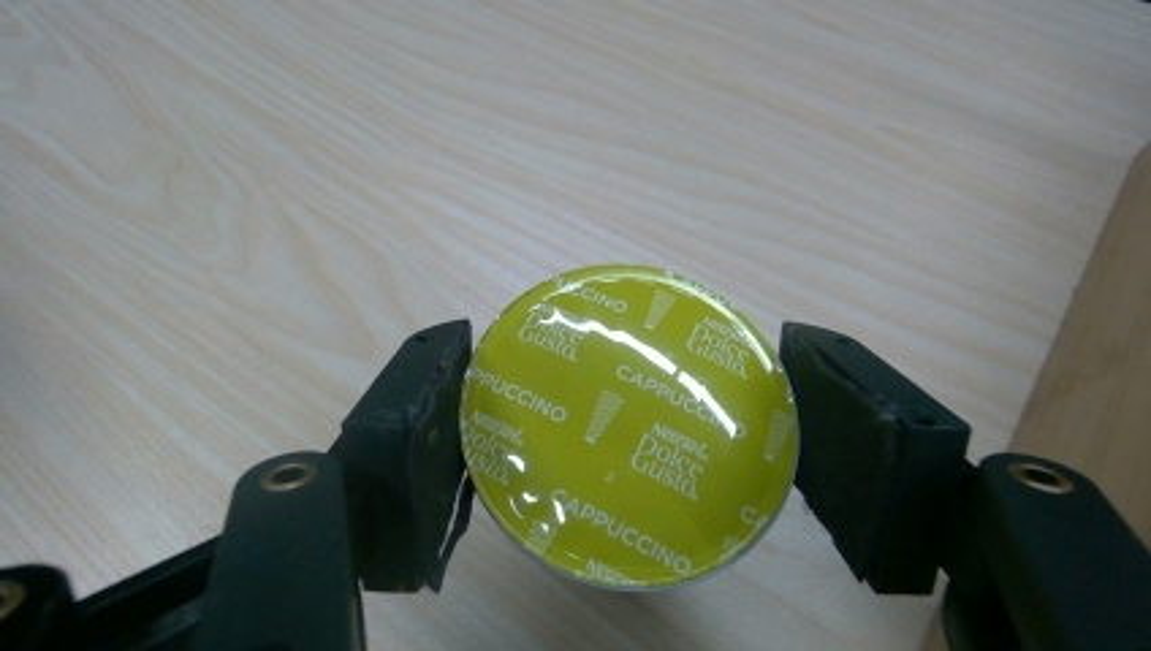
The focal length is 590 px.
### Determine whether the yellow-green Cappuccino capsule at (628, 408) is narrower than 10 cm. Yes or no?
yes

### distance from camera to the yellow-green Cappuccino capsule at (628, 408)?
7.7 cm

